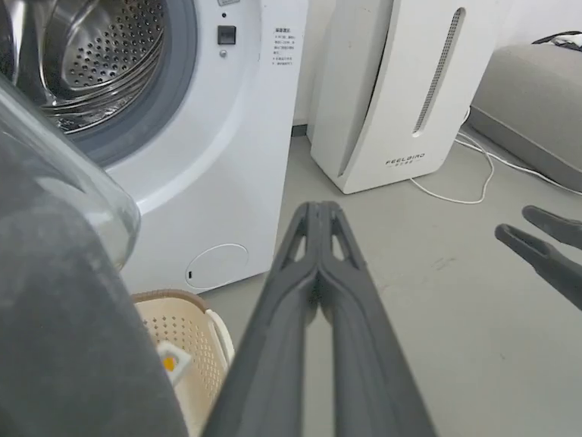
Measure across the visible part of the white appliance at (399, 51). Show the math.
True span ≈ 39.6 cm
Edge pixels: (328, 35), (483, 70)
Span in pixels = √((483 − 328)² + (70 − 35)²) = 159 px
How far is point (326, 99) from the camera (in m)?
0.979
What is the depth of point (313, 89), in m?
1.141
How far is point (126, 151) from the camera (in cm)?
46.3
